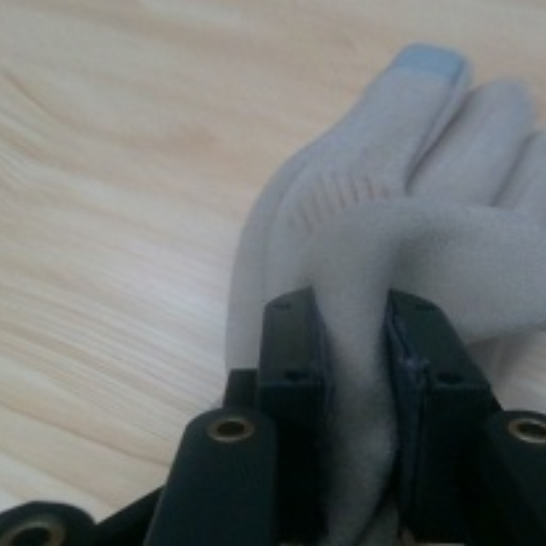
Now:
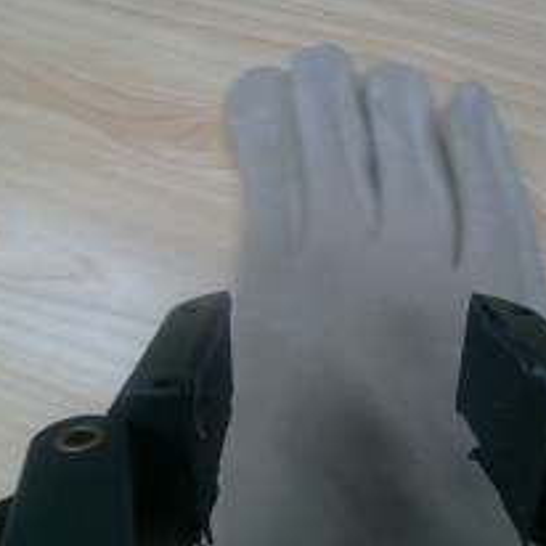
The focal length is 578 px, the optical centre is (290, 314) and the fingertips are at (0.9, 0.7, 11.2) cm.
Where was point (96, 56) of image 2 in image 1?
[513, 47]
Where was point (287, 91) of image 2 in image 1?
out of view
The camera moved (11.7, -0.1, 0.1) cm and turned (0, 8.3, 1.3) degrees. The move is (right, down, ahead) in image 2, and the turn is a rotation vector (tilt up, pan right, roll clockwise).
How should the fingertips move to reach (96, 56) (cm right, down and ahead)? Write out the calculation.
Match in image 1: (513, 47)
Lens distortion: small
With the camera's turn undone = (513, 47) rotated by (0, -8.3, -1.3) degrees = (416, 55)
Parallax in x = 416 - 96 = 320 px
Pixels from centre = 416 - 290 = 126 px
Depth = (focal length * move right - pixels from centre * move ahead) / parallax = (578 * 11.7 - 126 * 0.1) / 320 = (6762.6 - 12.6) / 320 = 6750 / 320 = 21.1 cm
Right of the camera = (x - centre x) * depth / focal length = (96 - 290) * 21.1 / 578 = -7.1 cm
Down from the camera = (y - centre y) * depth / focal length = (56 - 314) * 21.1 / 578 = -9.4 cm
From the fingertips = (right, down, depth) - fingertips = (-7.1, -9.4, 21.1) - (0.9, 0.7, 11.2) = (-8.0, -10.1, 9.9) cm
Between the fingers? no
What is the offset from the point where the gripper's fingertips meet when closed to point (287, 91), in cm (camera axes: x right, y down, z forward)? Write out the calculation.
Match in image 1: out of view, so can't triangulate
Estimated depth: about 18.6 cm
Right of the camera = (x - centre x) * depth / focal length = (287 - 290) * 18.6 / 578 = -0.1 cm
Down from the camera = (y - centre y) * depth / focal length = (91 - 314) * 18.6 / 578 = -7.2 cm
From the fingertips = (right, down, depth) - fingertips = (-0.1, -7.2, 18.6) - (0.9, 0.7, 11.2) = (-1.0, -7.9, 7.4) cm
Between the fingers? no
